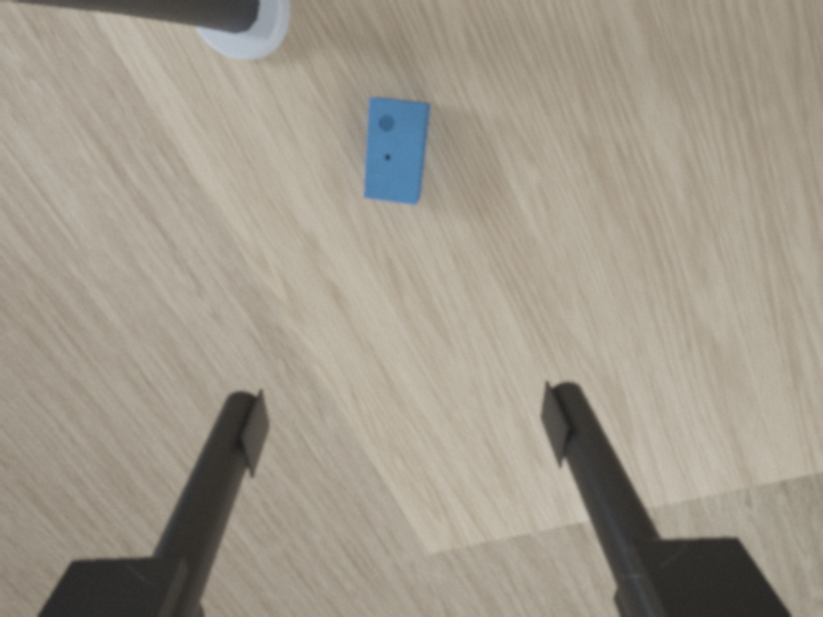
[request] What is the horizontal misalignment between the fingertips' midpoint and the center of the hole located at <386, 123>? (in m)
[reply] 0.094 m
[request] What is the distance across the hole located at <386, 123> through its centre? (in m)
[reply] 0.014 m
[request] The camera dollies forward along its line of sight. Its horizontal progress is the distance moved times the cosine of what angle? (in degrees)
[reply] 64 deg
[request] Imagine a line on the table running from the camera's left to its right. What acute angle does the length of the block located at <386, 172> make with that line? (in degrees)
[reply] 84 deg
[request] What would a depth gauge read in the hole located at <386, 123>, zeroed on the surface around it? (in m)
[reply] 0.006 m
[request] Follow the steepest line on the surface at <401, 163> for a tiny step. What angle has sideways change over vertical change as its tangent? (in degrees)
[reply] 90 deg
